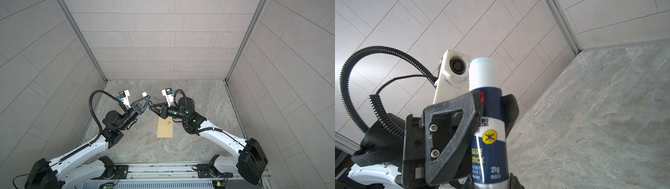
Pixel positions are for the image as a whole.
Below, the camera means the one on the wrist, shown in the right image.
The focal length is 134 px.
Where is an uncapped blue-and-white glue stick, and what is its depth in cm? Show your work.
Position in the image: (488, 136)
Edges: (474, 135), (504, 134)
Size in pixels = √((504 − 474)² + (135 − 134)²) = 30 px
Physical size ≈ 2.0 cm
Distance from the camera = focal length × physical size / size in pixels = 134 × 2.0 / 30 = 8.9 cm
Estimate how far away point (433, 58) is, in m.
0.583
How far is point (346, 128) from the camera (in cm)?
57.7
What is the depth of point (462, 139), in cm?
8.9
